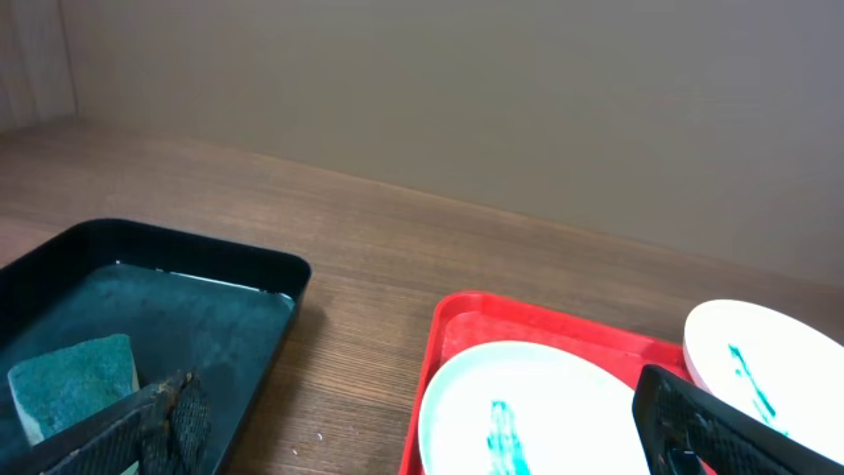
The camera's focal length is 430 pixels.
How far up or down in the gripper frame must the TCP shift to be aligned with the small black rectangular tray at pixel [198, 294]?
Down by 5 in
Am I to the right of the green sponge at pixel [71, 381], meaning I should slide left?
Yes
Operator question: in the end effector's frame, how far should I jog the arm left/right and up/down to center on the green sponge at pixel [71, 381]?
Left by 7 in; down by 4 in
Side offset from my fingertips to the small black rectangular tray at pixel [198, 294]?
Left by 7 in
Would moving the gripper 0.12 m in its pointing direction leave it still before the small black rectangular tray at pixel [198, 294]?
Yes
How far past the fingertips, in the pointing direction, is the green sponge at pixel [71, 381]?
4 in
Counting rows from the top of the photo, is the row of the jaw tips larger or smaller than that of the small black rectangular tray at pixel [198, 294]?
Larger
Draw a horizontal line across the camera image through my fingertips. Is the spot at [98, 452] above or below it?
Below
